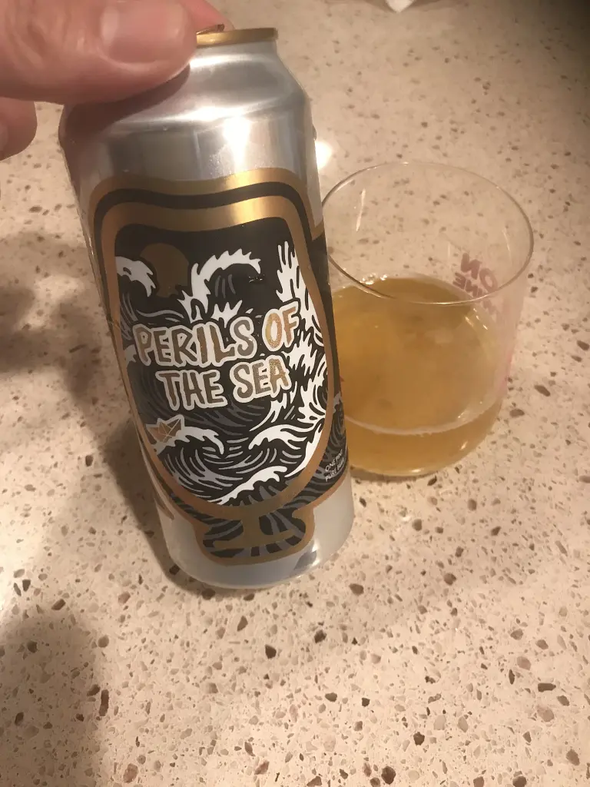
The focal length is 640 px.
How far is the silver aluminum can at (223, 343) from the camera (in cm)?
19.5
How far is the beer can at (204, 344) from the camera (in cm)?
19.5
